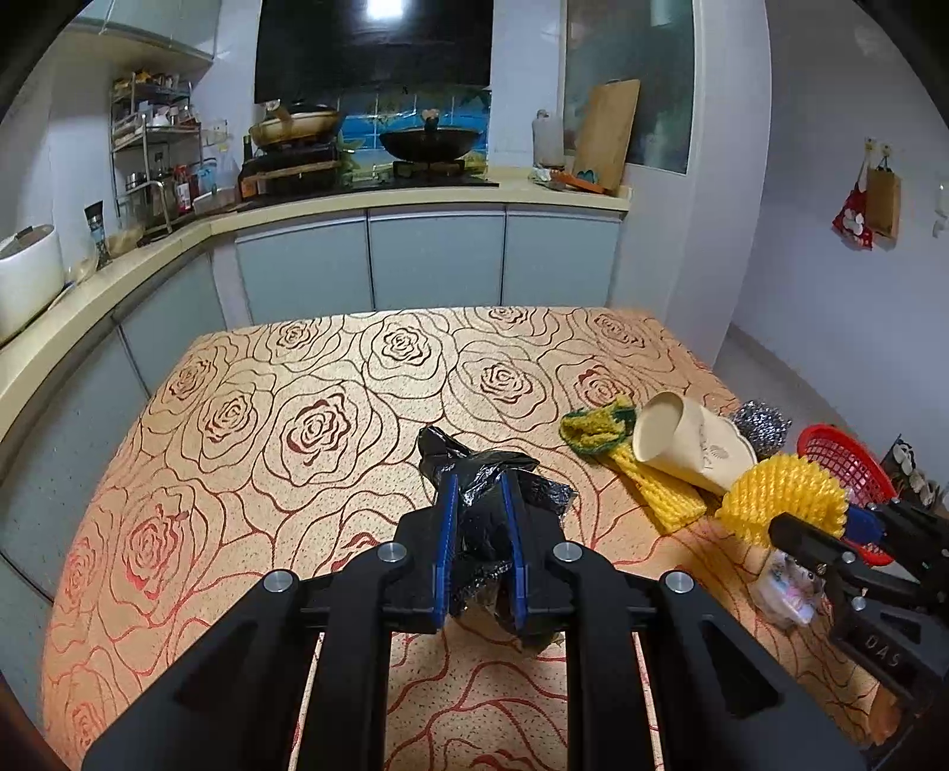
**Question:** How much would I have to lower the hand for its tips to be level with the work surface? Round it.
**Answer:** 9 centimetres

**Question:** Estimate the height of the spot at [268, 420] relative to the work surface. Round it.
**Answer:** 0 centimetres

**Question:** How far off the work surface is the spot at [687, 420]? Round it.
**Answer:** 6 centimetres

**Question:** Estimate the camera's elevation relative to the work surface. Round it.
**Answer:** 20 centimetres

